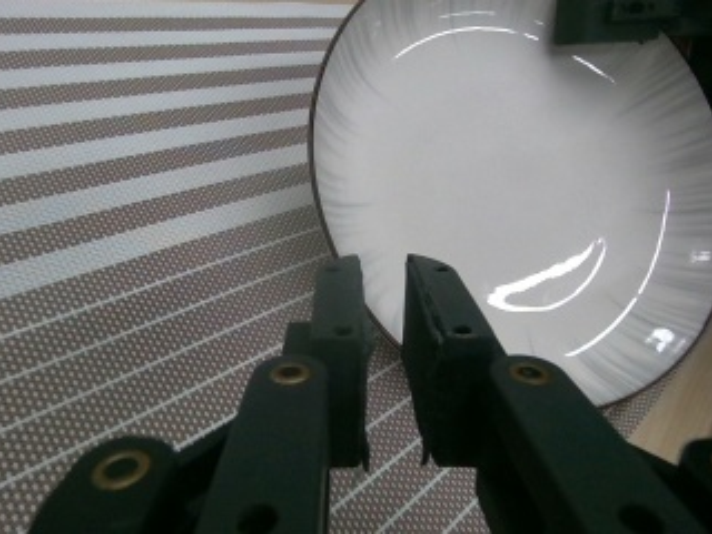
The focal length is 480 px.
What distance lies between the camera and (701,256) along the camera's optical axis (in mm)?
202

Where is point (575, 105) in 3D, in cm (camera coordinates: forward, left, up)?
(21.8, -9.7, 7.2)

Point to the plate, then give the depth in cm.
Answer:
[521,190], 20.7 cm

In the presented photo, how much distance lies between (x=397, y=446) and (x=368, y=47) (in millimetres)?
143

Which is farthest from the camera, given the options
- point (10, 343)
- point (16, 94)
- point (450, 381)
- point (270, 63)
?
point (270, 63)

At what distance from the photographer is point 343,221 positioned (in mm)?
174

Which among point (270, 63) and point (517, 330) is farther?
point (270, 63)

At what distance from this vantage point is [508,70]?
0.21 metres

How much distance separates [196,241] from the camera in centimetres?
17.4

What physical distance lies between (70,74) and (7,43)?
0.090 feet

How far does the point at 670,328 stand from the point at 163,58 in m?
0.25

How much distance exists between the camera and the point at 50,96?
185 millimetres

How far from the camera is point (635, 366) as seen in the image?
183mm

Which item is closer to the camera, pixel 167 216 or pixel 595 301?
pixel 167 216

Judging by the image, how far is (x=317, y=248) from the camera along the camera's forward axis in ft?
0.64

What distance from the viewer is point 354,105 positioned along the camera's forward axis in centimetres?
18.1

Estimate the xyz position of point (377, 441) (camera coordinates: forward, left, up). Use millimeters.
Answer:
(156, -7, -57)

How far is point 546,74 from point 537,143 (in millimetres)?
32
